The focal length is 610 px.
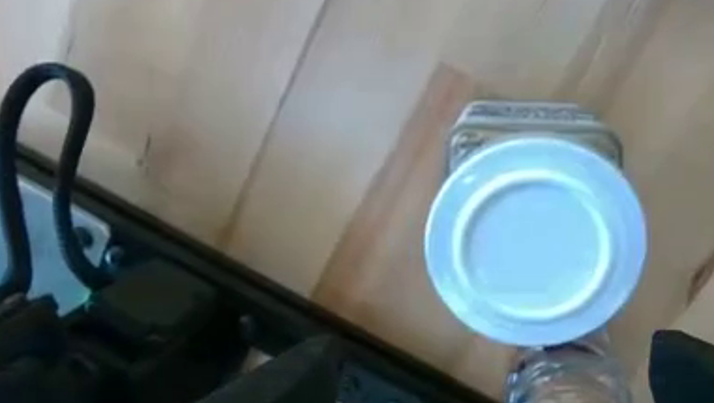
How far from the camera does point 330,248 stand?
246 millimetres

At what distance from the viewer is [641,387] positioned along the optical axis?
0.746 ft

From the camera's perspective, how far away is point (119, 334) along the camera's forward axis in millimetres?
198

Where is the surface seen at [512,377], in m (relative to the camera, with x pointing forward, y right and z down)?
(0.185, 0.049, 0.056)

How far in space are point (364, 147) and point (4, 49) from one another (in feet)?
0.484

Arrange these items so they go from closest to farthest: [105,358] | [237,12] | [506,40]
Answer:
[105,358] < [506,40] < [237,12]

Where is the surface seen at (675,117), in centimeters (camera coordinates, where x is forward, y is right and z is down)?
(20.1, 11.1, -3.0)

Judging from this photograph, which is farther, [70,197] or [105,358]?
[70,197]

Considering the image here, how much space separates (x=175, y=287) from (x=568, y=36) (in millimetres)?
164

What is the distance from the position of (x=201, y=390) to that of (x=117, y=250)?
71 mm

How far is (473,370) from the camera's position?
0.244 meters

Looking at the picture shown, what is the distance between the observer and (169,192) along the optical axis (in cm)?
25.7

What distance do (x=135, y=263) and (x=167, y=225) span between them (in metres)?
0.022

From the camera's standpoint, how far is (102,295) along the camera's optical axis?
20.8cm

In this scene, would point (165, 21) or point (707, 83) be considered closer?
point (707, 83)

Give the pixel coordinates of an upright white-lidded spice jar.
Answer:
(536,250)

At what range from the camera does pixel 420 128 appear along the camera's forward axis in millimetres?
225

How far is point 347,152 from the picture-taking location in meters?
0.234
